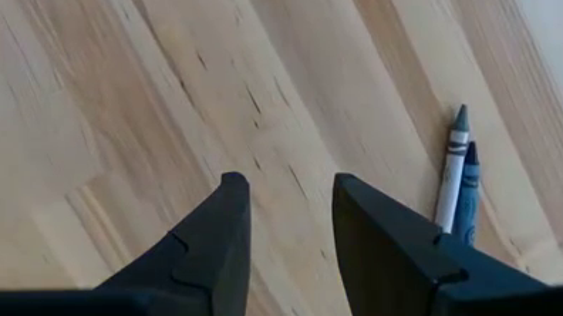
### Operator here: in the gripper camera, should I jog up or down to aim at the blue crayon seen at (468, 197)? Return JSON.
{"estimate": "down"}

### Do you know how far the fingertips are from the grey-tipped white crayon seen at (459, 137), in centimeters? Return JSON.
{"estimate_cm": 14.9}

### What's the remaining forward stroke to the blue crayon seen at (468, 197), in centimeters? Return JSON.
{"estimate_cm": 10.6}

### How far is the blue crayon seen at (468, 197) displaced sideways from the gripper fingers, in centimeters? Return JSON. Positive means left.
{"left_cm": -9.7}

